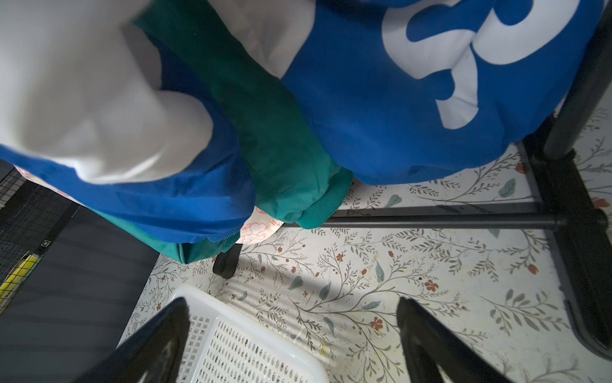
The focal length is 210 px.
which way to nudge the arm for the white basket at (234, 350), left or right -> Left, judging by the image.
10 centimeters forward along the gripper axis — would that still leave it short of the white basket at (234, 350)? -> Yes
